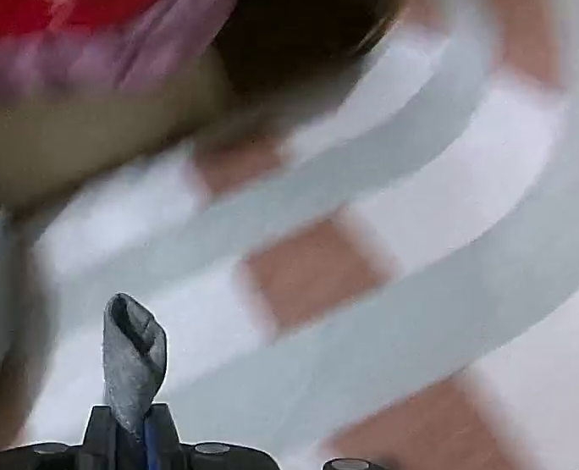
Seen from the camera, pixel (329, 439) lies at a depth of 0.25 m.
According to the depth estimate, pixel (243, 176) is 0.42 m from the camera.
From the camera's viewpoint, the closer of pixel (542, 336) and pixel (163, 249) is pixel (542, 336).
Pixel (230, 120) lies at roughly 0.49 m from the camera.
